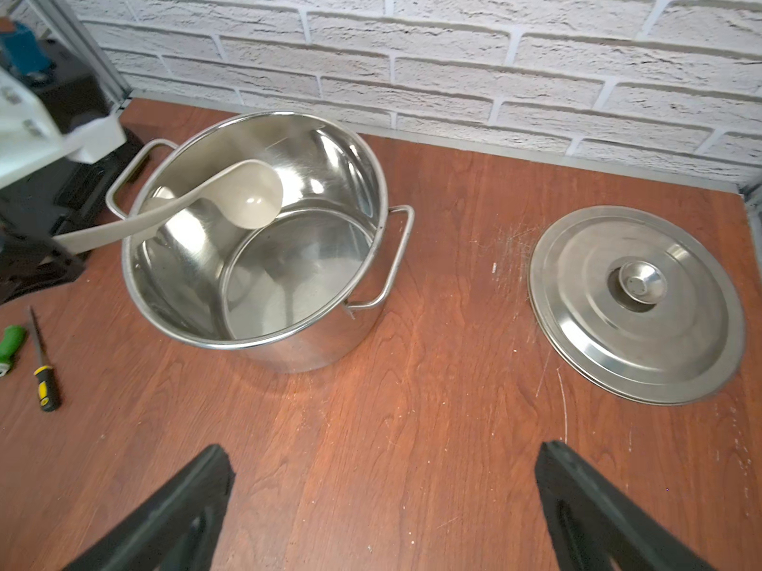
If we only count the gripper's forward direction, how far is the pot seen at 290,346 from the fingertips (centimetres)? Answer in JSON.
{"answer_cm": 17.0}
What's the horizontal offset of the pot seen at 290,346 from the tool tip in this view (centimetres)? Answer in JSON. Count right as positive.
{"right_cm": -8.8}
